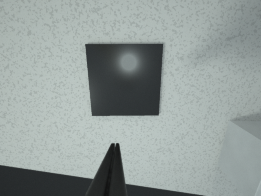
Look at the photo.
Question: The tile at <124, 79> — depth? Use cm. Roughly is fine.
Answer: 20 cm

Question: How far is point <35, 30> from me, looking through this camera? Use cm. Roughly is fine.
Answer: 19 cm

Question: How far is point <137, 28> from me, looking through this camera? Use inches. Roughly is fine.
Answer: 7 in

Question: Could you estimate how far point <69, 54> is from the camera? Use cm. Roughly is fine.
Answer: 20 cm

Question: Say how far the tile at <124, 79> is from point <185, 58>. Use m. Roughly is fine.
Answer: 0.10 m

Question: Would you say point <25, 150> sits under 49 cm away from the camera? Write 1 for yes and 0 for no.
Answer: 1

